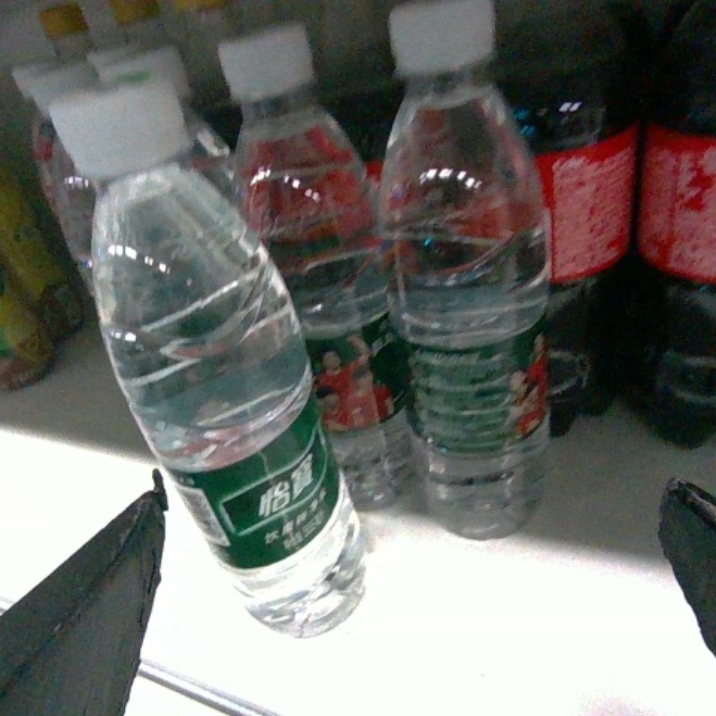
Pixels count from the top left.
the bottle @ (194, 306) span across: 0.059 m
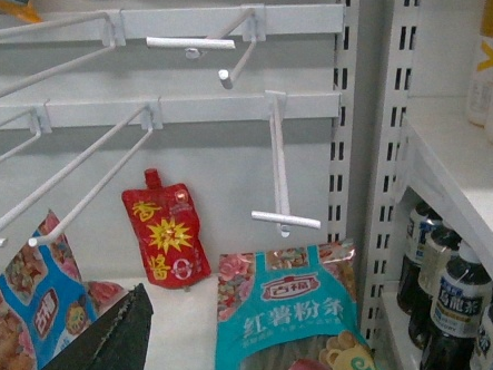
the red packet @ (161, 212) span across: 0.090 m
